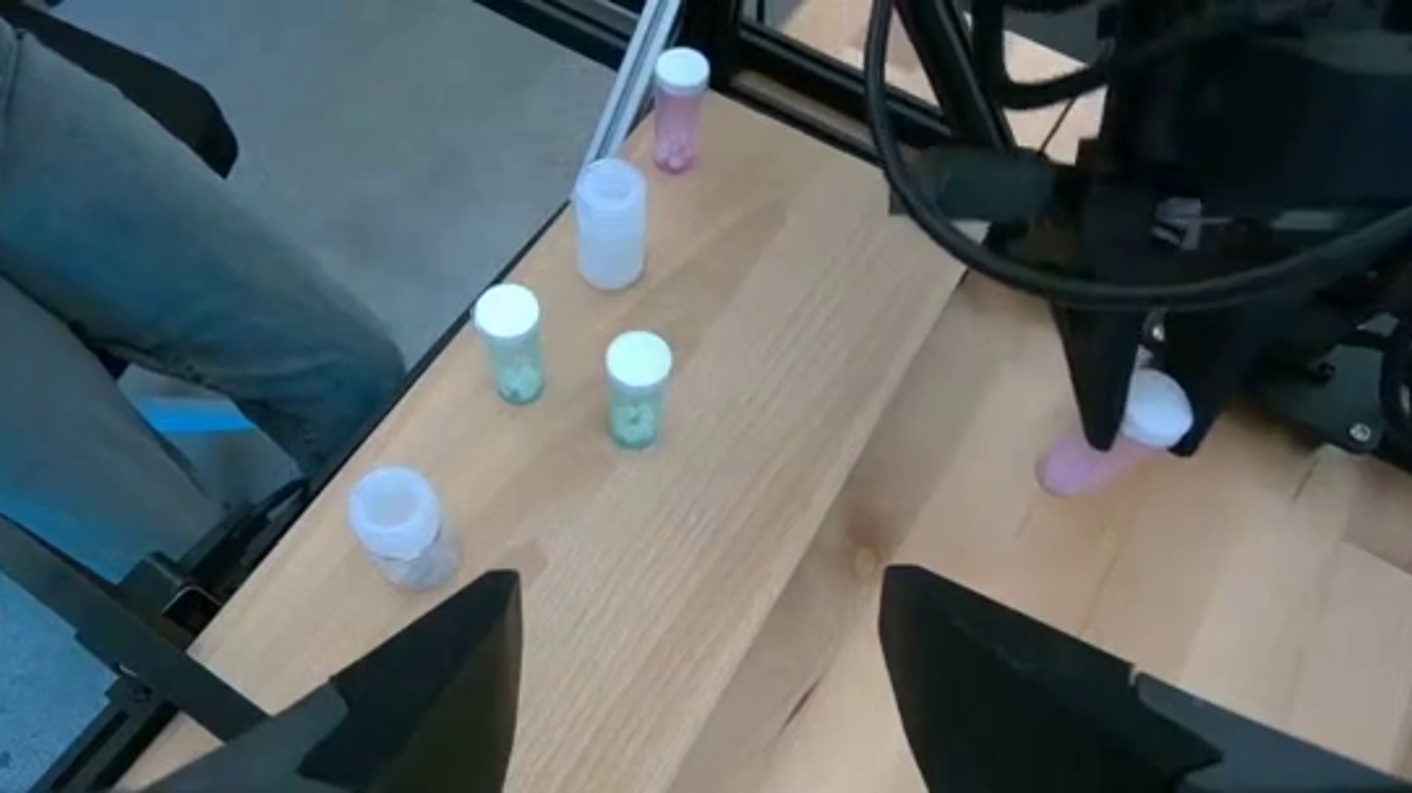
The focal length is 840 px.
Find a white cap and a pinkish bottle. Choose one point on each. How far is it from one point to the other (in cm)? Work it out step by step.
White cap: pixel (390, 499), depth ≈ 31.0 cm
Pinkish bottle: pixel (1162, 416), depth ≈ 28.6 cm
Difference across the image ≈ 27.4 cm
Depth difference = 31.0 − 28.6 = 2.4 cm
Total distance = √(difference across the image² + depth difference²) = √(27.4² + 2.4²) = 27.5 cm
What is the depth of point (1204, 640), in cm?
40.6
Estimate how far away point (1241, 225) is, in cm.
25.5
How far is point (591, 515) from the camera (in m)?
0.377
